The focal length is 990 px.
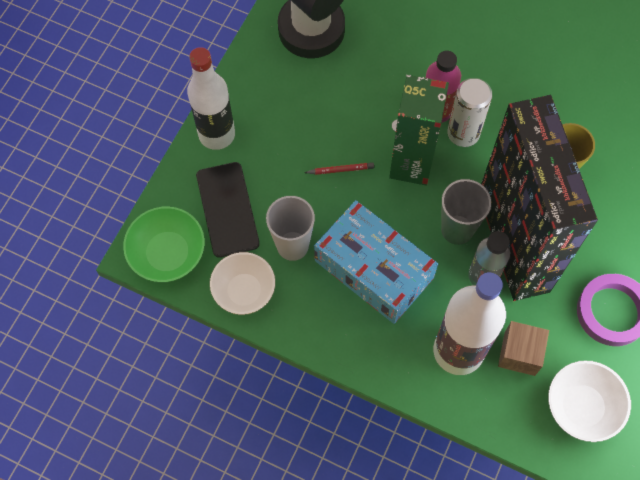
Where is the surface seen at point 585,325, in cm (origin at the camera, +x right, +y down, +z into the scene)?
(39.5, 12.7, 147.2)

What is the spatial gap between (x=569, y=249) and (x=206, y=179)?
22.86 inches

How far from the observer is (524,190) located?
1.321 m

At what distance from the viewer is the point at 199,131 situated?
1.563m

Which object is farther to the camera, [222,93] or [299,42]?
[299,42]

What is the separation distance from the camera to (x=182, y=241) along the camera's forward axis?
5.047ft

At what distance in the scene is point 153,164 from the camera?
231.4cm

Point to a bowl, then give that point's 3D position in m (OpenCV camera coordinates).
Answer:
[163,244], at (-0.243, 0.007, 1.537)

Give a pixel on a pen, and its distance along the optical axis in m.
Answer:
(341, 168), 1.576 m

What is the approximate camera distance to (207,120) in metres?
1.510

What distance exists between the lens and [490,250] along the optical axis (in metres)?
1.393

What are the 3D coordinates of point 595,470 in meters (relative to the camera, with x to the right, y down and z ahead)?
(0.392, 0.328, 1.410)

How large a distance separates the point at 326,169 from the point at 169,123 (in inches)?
34.49

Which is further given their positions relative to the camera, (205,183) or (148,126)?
(148,126)

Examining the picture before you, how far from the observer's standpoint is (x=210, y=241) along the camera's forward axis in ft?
5.037

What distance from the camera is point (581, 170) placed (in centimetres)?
158.4

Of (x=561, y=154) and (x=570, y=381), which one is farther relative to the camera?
(x=570, y=381)

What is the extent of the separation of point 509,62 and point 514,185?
0.374 meters

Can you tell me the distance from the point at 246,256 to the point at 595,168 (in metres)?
0.576
